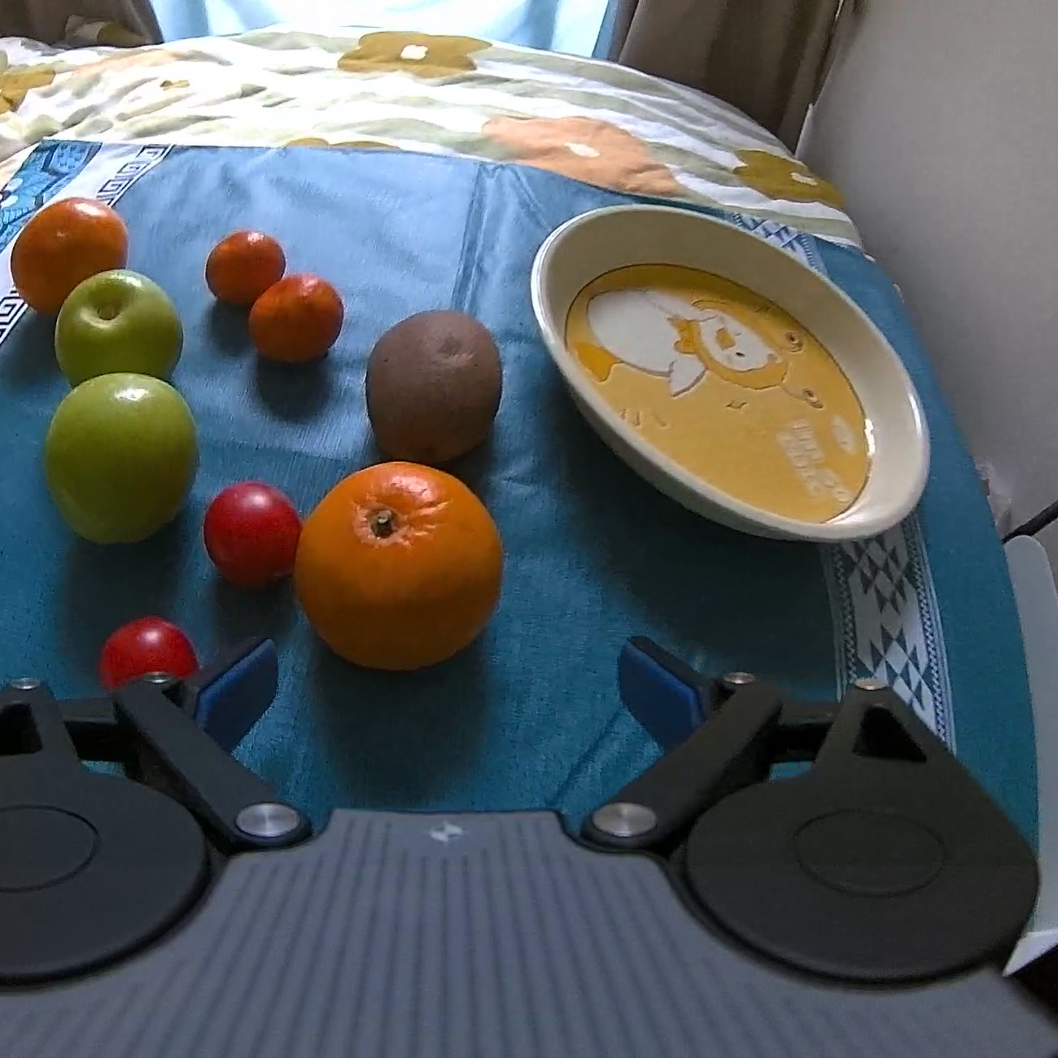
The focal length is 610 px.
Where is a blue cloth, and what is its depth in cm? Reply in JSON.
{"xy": [599, 652], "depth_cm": 18.9}
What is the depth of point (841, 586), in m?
0.211
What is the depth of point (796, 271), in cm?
28.1
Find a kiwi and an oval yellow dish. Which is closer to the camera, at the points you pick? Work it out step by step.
Kiwi: at (434, 383), depth ~ 20.1 cm
Oval yellow dish: at (729, 367), depth ~ 26.3 cm
Depths: 20.1 < 26.3
Closer: kiwi
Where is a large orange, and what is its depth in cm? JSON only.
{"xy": [400, 562], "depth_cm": 15.2}
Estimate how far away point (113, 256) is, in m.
0.243
